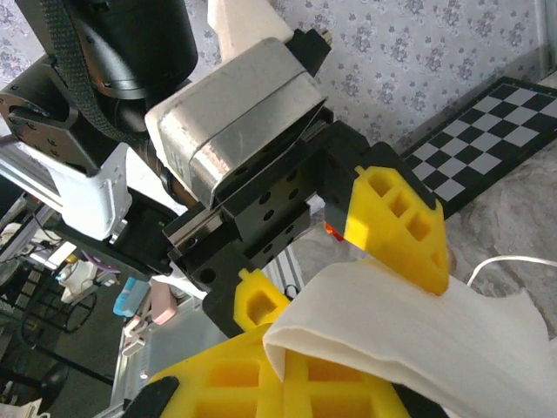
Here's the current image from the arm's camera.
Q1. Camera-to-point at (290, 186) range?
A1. I'd estimate 15.4cm.

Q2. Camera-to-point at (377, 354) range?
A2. I'd estimate 6.9cm.

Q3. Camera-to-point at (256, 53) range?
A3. I'd estimate 9.4cm.

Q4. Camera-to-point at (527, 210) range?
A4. I'd estimate 57.1cm.

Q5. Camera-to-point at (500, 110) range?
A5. I'd estimate 68.0cm.

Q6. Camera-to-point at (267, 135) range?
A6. I'd estimate 10.1cm.

